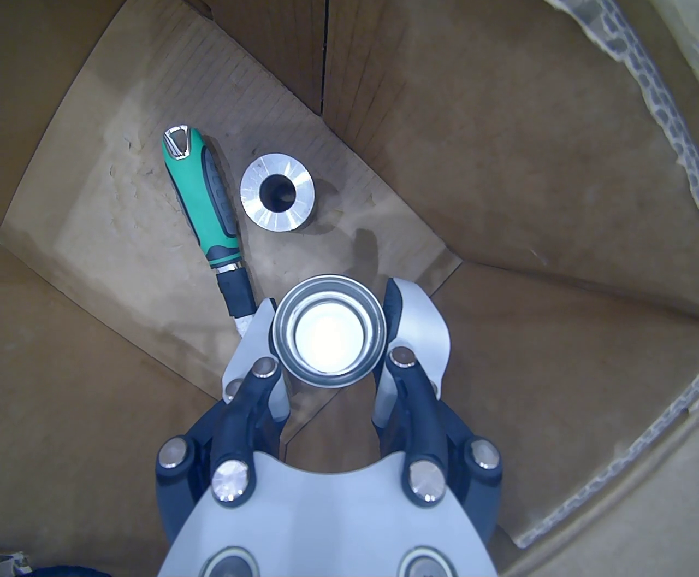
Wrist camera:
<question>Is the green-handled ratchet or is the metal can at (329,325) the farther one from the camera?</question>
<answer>The green-handled ratchet.</answer>
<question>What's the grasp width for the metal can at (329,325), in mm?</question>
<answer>39mm.</answer>
